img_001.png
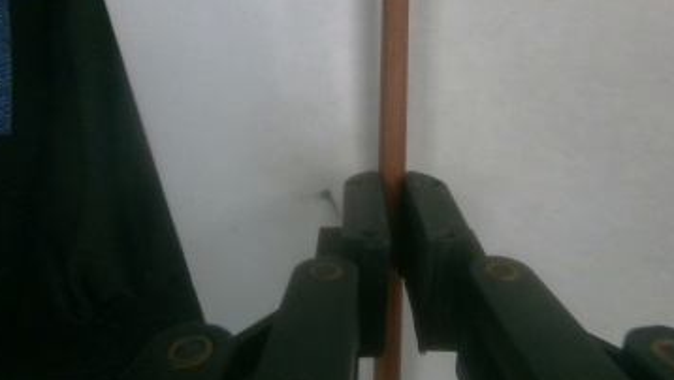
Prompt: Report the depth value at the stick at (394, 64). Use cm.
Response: 9.3 centimetres

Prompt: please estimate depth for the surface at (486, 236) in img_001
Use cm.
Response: 12.1 centimetres

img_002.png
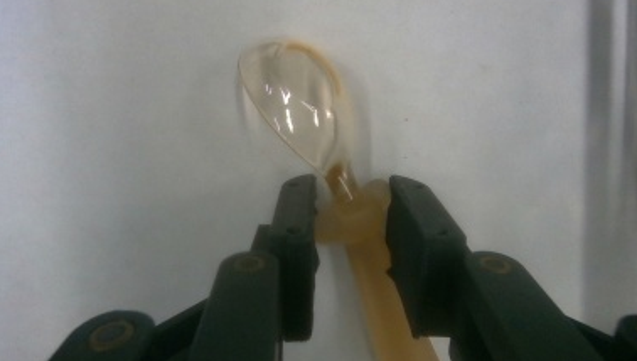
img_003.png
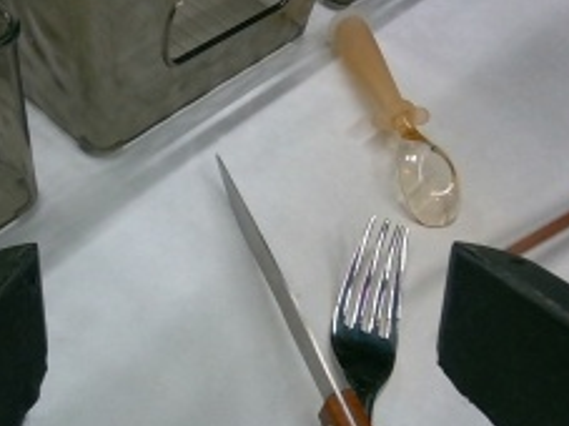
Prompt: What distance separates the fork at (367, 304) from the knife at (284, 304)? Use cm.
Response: 3.4 centimetres

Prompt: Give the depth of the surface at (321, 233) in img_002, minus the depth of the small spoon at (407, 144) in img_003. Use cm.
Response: -17.0 centimetres

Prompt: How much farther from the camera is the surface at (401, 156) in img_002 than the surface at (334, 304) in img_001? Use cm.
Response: 4.9 centimetres

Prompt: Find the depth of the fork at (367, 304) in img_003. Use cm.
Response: 20.8 centimetres

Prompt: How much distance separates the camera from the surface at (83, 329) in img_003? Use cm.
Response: 17.2 centimetres

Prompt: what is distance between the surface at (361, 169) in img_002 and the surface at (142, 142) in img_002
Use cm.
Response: 6.5 centimetres

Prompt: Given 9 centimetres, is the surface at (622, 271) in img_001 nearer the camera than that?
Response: no

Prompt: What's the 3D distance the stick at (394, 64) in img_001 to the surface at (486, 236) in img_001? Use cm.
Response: 6.0 centimetres

